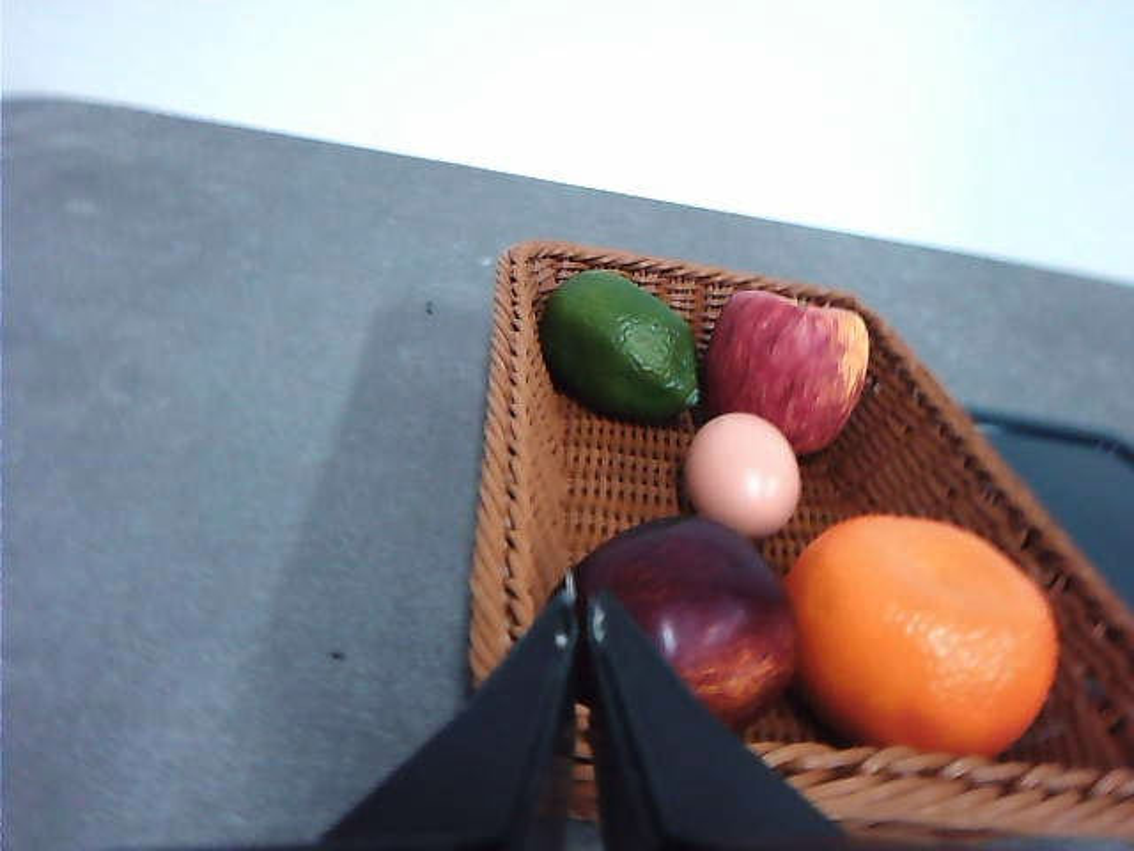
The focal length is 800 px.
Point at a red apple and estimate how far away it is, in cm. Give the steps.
Pixel: (785, 362)
Endpoints: (706, 355), (861, 390)
Apparent span = sqrt((861 - 706)^2 + (390 - 355)^2) = 159 px
Actual span: about 6.9 cm
Depth = focal length * actual span / apparent span = 800 * 6.9 / 159 = 34.7 cm
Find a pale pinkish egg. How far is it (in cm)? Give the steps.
Pixel: (741, 470)
Endpoints: (689, 447), (797, 496)
Apparent span = sqrt((797 - 689)^2 + (496 - 447)^2) = 119 px
Actual span: about 4.6 cm
Depth = focal length * actual span / apparent span = 800 * 4.6 / 119 = 30.9 cm
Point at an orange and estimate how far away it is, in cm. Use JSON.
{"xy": [927, 637], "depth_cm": 21.4}
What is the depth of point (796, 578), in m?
0.245
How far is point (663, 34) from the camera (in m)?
0.647
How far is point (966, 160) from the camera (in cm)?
72.3
